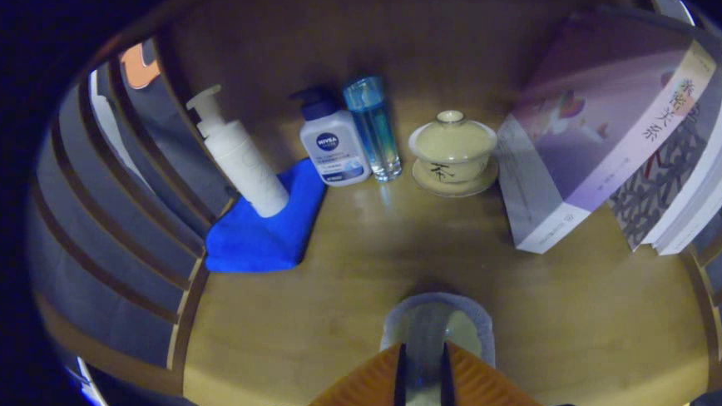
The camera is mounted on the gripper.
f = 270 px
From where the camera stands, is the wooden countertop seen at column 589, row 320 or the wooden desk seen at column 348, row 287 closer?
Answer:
The wooden countertop
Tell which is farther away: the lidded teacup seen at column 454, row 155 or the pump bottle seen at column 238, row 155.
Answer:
The pump bottle
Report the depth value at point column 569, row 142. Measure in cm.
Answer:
~13.6cm
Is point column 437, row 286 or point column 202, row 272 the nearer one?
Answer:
Point column 437, row 286
